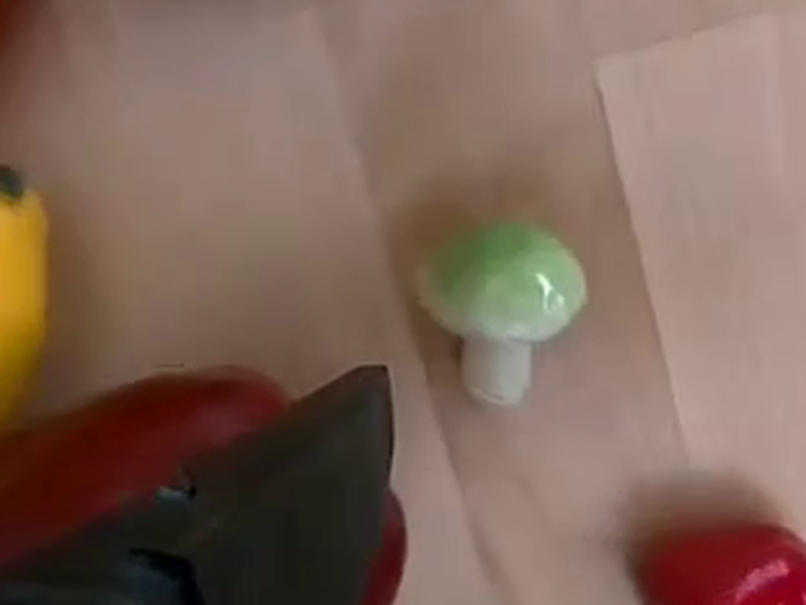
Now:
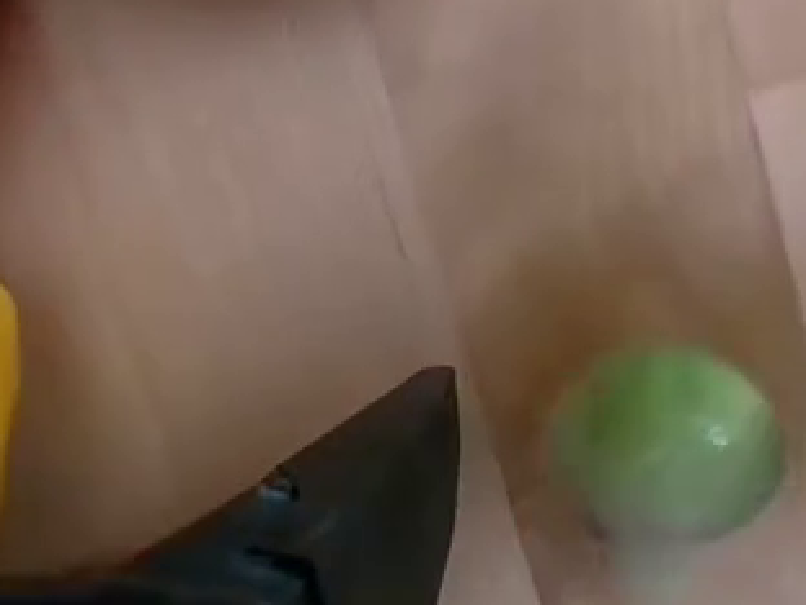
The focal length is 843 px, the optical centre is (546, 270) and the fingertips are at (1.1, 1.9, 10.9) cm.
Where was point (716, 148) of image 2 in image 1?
[570, 97]
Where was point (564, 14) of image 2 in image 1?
out of view
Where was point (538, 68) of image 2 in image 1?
[442, 37]
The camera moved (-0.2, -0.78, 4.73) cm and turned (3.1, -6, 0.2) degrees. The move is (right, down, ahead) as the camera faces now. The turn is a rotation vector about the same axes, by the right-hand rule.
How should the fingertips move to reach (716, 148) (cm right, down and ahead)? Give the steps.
In image 1: (570, 97)
Lens distortion: small
Without the rotation = (570, 97) rotated by (-3.1, 6, -0.2) degrees = (658, 143)
Shift in x = 658 - 716 = -58 px
Pixels from centre = 658 - 546 = 112 px
Depth = (focal length * move right - pixels from centre * move ahead) / shift = (843 * (-0.2) - 112 * 4.73) / (-58) = (-168.6 - 529.76) / (-58) = -698.36 / (-58) = 12.0 cm
Right of the camera = (x - centre x) * depth / focal length = (716 - 546) * 12.0 / 843 = 2.4 cm
Down from the camera = (y - centre y) * depth / focal length = (148 - 270) * 12.0 / 843 = -1.7 cm
From the fingertips = (right, down, depth) - fingertips = (2.4, -1.7, 12.0) - (1.1, 1.9, 10.9) = (1.3, -3.6, 1.1) cm
Would the fingertips close on that exact spot? no
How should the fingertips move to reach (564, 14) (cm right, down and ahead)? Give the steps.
In image 1: out of view, so can't triangulate
Depth by eye: about 11.8 cm
Right of the camera = (x - centre x) * depth / focal length = (564 - 546) * 11.8 / 843 = 0.3 cm
Down from the camera = (y - centre y) * depth / focal length = (14 - 270) * 11.8 / 843 = -3.6 cm
From the fingertips = (right, down, depth) - fingertips = (0.3, -3.6, 11.8) - (1.1, 1.9, 10.9) = (-0.8, -5.5, 0.9) cm
Would the fingertips close on that exact spot? no
